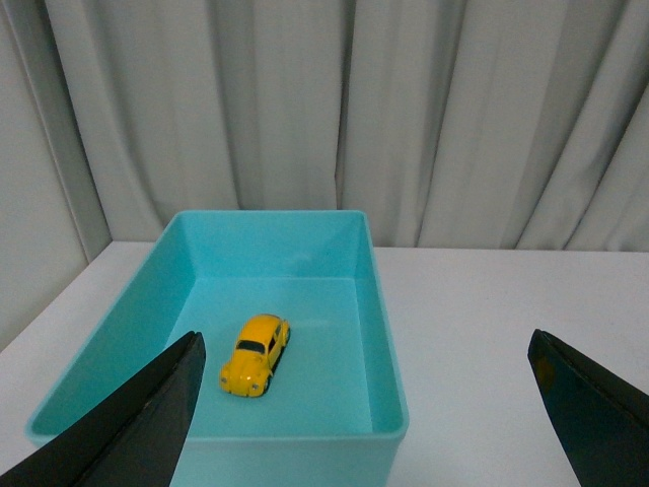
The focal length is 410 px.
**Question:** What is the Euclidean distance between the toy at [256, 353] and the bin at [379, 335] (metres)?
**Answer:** Roughly 0.121 m.

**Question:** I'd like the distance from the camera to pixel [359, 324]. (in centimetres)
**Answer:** Roughly 46.8 cm.

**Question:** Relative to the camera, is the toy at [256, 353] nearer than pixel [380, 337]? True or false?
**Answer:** False.

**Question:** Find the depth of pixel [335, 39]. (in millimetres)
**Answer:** Roughly 453 mm.

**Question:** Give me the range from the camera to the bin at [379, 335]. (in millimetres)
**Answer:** Roughly 330 mm.

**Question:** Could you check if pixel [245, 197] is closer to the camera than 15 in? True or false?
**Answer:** False.

